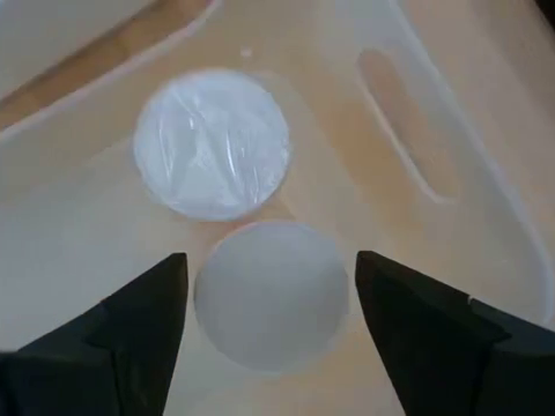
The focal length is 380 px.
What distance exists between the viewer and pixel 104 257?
6.48 inches

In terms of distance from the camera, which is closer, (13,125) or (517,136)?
(13,125)

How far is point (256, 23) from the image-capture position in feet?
0.59

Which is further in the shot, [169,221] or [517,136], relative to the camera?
[517,136]

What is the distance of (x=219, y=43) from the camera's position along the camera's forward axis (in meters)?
0.18

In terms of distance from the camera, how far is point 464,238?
0.19 meters

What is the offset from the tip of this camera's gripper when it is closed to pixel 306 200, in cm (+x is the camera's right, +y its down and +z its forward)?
(1.4, -2.1, 6.9)

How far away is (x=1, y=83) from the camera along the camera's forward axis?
0.15m

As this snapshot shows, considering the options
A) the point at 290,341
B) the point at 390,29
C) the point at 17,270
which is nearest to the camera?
the point at 290,341

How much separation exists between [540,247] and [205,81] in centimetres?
17.9

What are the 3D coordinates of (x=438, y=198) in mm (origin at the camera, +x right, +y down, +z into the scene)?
(77, -5, 188)

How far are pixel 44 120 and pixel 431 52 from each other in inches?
7.48

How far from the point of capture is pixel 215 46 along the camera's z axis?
0.18 m

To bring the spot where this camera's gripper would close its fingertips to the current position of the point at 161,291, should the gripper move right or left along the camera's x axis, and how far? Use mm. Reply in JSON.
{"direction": "left", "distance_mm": 24}

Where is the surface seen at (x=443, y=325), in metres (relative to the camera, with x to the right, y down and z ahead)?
(0.030, 0.022, 0.072)

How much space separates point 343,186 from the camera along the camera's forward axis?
182 millimetres

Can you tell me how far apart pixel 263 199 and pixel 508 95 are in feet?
0.52

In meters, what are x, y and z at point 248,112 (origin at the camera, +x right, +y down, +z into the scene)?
(-0.009, -0.028, 0.108)

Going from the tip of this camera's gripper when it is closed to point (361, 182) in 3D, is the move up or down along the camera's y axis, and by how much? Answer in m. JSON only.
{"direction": "up", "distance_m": 0.030}

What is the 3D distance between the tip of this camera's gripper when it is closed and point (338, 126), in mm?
98

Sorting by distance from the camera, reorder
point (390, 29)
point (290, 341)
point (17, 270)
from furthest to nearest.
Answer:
point (390, 29) → point (17, 270) → point (290, 341)

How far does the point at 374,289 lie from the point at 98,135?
5.49 inches

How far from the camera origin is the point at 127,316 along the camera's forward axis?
0.217 feet

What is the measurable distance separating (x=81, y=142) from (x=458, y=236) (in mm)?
184

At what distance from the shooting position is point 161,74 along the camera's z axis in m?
0.17

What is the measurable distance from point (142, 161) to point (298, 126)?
0.09 m

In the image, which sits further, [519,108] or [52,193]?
[519,108]
